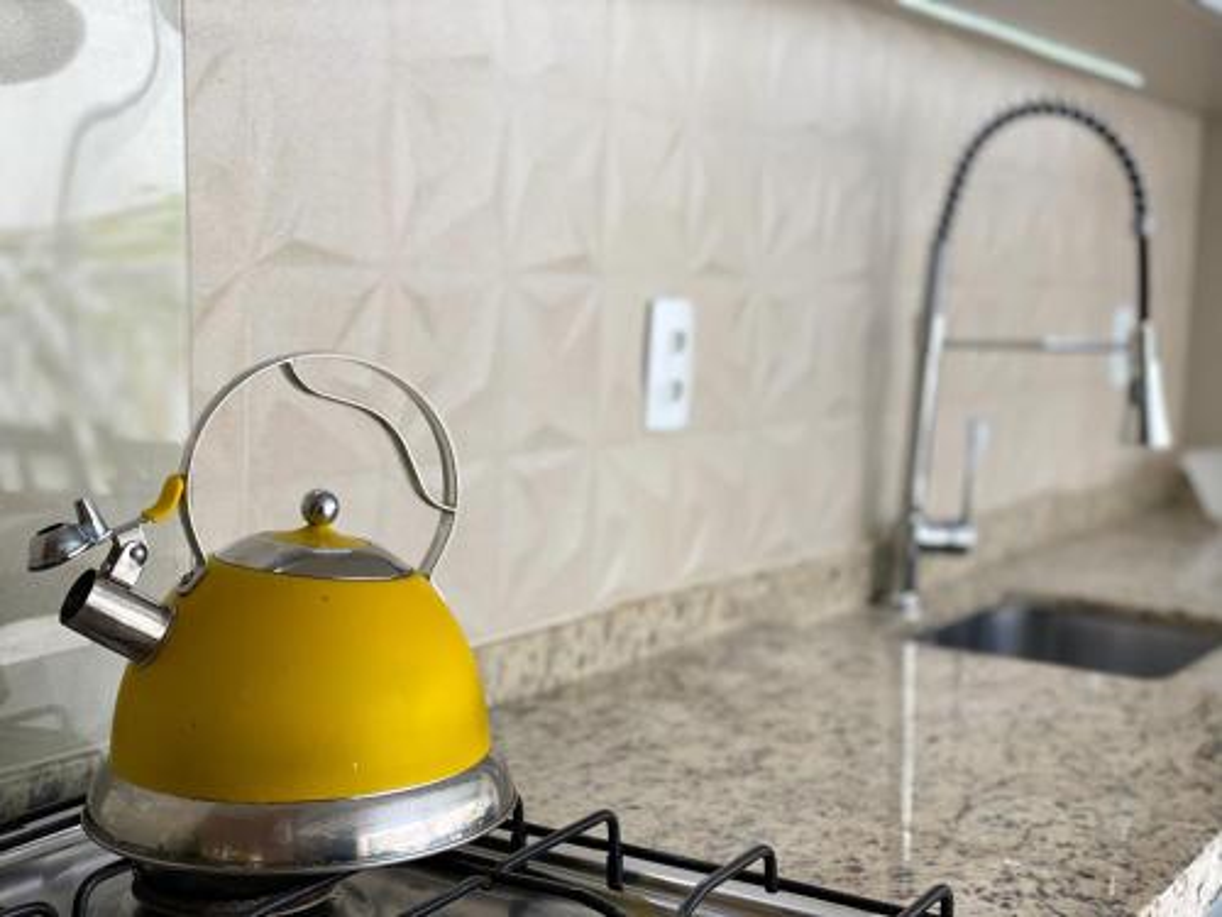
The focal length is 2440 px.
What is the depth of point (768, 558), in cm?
223.4
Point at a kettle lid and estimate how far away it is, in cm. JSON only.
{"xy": [316, 548], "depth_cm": 132.7}
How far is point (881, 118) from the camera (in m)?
2.342
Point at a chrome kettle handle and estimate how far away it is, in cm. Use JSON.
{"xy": [367, 412], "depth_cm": 138.4}
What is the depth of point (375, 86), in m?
1.650
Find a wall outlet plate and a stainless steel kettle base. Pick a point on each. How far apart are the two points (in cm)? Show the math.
Wall outlet plate: pixel (670, 363), depth ≈ 201.7 cm
Stainless steel kettle base: pixel (294, 825), depth ≈ 125.9 cm
Offset across the image ≈ 34.1 cm
Depth offset = 201.7 − 125.9 = 75.8 cm
Total distance = √(offset across the image² + depth offset²) = √(34.1² + 75.8²) = 83.1 cm
